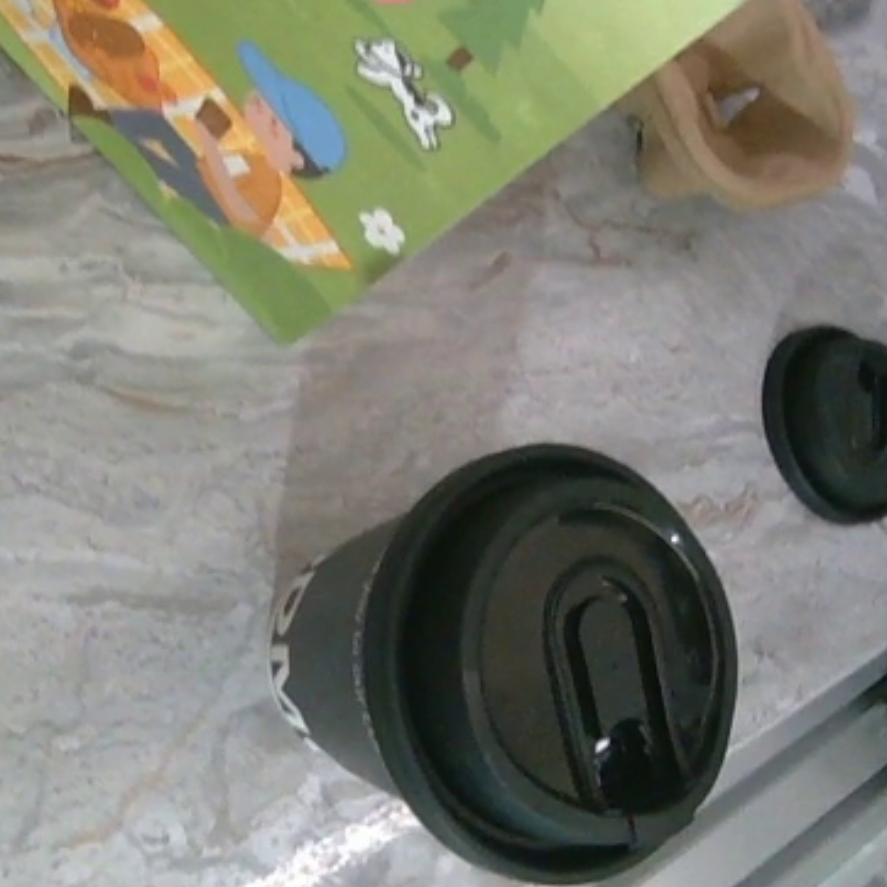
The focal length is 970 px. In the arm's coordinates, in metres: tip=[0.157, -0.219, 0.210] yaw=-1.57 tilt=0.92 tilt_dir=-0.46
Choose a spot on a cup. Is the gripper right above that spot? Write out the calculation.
Cup: pixel (510, 655)
Going straight down, the gripper lands at: (80, 690)
Gap right in the image ≈ 0.056 m
Gap up in the image ≈ 0.007 m
Image right, in the arm's axes = (cos(yaw), sin(yaw)) = (cos(-1.57), sin(-1.57)) = (0.001, -1.000)
Image up, in the arm's axes = (-sin(yaw), cos(yaw)) = (1.000, 0.001)
Move = gap right × image right + gap up × image up = 0.056 × (0.001, -1.000) + 0.007 × (1.000, 0.001) = (0.007, -0.056) m
Goal = tip + move = (0.157, -0.219) + (0.007, -0.056) = (0.164, -0.275) m
Distance to move = √(0.007² + (-0.056)²) = 0.056 m
Lined up (within 0.02 m)? 0.056 ≥ 0.02, so no
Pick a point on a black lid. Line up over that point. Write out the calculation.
Black lid: pixel (841, 415)
Going straight down, the gripper lands at: (80, 690)
Gap right in the image ≈ 0.292 m
Gap up in the image ≈ 0.111 m
Image right, in the arm's axes = (cos(yaw), sin(yaw)) = (cos(-1.57), sin(-1.57)) = (0.001, -1.000)
Image up, in the arm's axes = (-sin(yaw), cos(yaw)) = (1.000, 0.001)
Move = gap right × image right + gap up × image up = 0.292 × (0.001, -1.000) + 0.111 × (1.000, 0.001) = (0.111, -0.292) m
Goal = tip + move = (0.157, -0.219) + (0.111, -0.292) = (0.268, -0.511) m
Distance to move = √(0.111² + (-0.292)²) = 0.312 m
Lined up before the move (within 0.02 m)? 0.312 ≥ 0.02, so no
